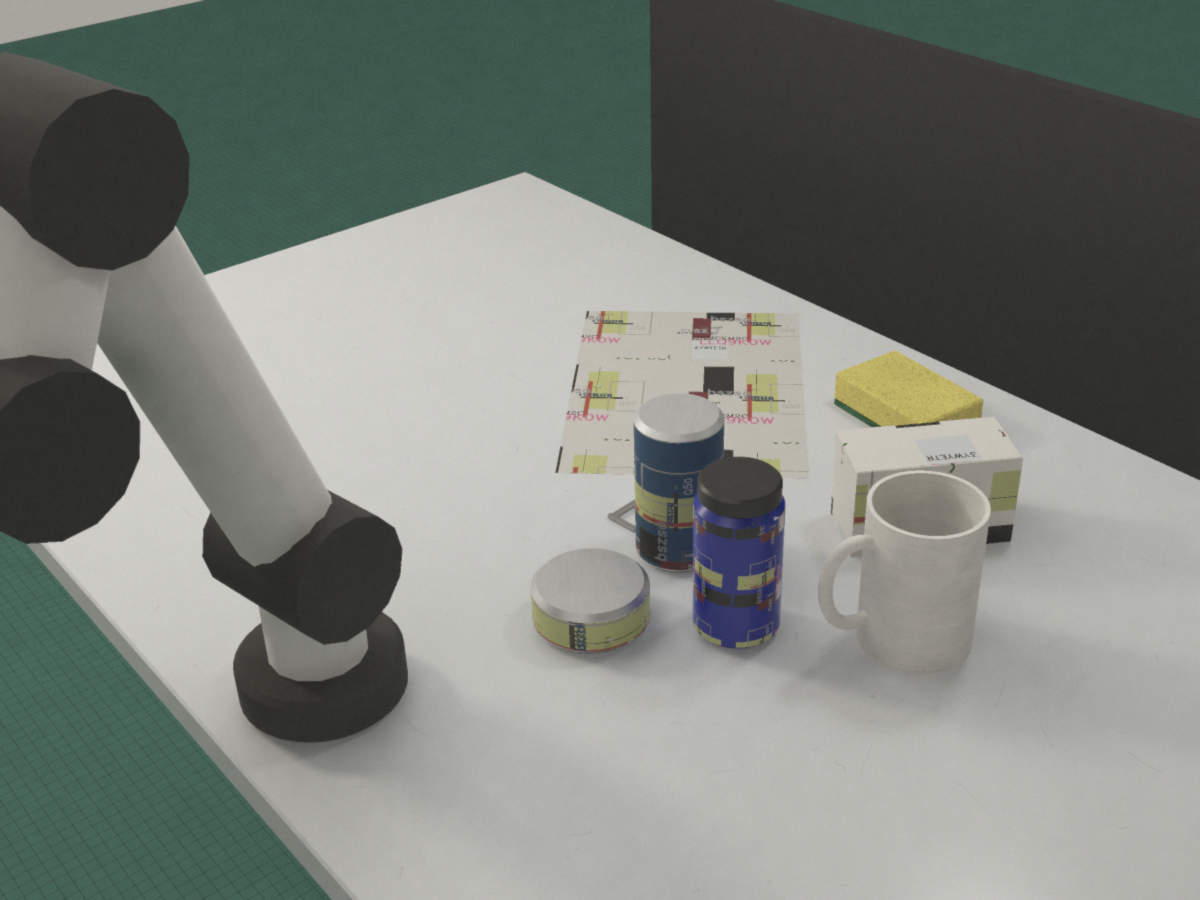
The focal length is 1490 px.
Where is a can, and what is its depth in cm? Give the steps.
Position in the image: (671, 474)
Edge pixels: (679, 393), (679, 571)
Apparent size = 571 - 393 = 178 px
Real size ≈ 13.3 cm
Distance = focal length * real size / apparent size = 1490 * 13.3 / 178 = 111.3 cm
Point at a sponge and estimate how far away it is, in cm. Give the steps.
Position in the image: (901, 393)
Edge pixels: (835, 393), (953, 382)
Apparent size = sqrt((953 - 835)^2 + (393 - 382)^2) = 119 px
Real size ≈ 10.1 cm
Distance = focal length * real size / apparent size = 1490 * 10.1 / 119 = 126.5 cm
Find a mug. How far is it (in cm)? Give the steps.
Position in the image: (915, 571)
Edge pixels: (888, 666), (914, 471)
Apparent size = sqrt((914 - 888)^2 + (666 - 471)^2) = 197 px
Real size ≈ 13.5 cm
Distance = focal length * real size / apparent size = 1490 * 13.5 / 197 = 102.1 cm
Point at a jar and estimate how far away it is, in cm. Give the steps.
Position in the image: (738, 551)
Edge pixels: (739, 456), (739, 648)
Apparent size = 648 - 456 = 192 px
Real size ≈ 13.5 cm
Distance = focal length * real size / apparent size = 1490 * 13.5 / 192 = 104.8 cm
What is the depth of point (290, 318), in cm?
149.5
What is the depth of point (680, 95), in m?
1.861
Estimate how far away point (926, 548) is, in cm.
96.1
